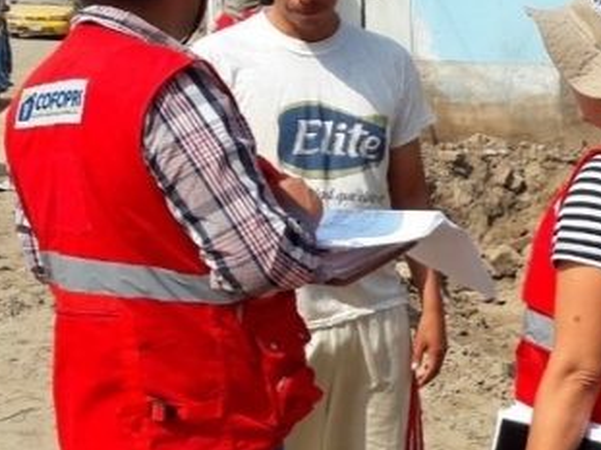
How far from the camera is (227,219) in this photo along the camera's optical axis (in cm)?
228

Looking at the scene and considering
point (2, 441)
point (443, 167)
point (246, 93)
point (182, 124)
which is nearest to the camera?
point (182, 124)

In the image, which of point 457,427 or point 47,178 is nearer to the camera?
point 47,178

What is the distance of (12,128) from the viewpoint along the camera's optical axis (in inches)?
97.4

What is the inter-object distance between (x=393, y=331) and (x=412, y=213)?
76 cm

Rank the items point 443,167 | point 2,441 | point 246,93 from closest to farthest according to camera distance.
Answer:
point 246,93 < point 2,441 < point 443,167

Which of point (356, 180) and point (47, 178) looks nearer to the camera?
point (47, 178)

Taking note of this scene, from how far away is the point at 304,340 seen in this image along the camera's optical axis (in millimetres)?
2559

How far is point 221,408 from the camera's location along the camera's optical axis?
234 centimetres

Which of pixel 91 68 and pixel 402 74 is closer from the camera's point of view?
pixel 91 68

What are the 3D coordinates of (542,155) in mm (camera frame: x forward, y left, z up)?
(12630, -2128, 619)

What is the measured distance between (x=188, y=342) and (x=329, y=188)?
109 centimetres

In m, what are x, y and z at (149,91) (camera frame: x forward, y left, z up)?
(2.27, 0.23, 0.20)

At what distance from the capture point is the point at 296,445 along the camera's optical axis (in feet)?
11.2

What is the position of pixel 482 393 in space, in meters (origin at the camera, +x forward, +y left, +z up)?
(7.01, -0.89, -0.82)

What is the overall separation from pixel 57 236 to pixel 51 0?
32.2 meters

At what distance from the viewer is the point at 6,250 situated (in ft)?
30.4

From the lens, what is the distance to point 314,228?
2.42 m

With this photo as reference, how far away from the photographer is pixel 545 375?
2.33 m

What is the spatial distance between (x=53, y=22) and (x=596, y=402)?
28843 mm

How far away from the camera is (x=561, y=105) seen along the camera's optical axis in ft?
43.5

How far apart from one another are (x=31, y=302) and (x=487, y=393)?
7.99 feet

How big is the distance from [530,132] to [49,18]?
742 inches
